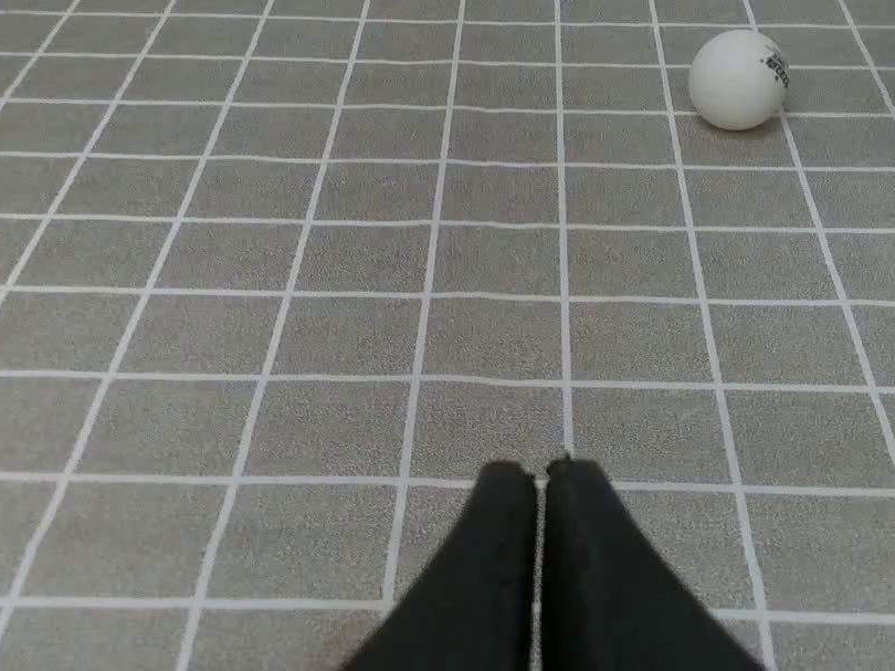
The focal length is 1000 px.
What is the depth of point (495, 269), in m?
0.35
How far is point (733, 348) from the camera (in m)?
0.33
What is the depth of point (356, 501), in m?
0.28
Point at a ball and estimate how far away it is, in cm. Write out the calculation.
Position in the image: (738, 81)
Opposite edges: (688, 80), (789, 80)
Apparent size = 789 - 688 = 101 px
Physical size ~ 4.1 cm
Distance = focal length * physical size / apparent size = 1000 * 4.1 / 101 = 40.6 cm
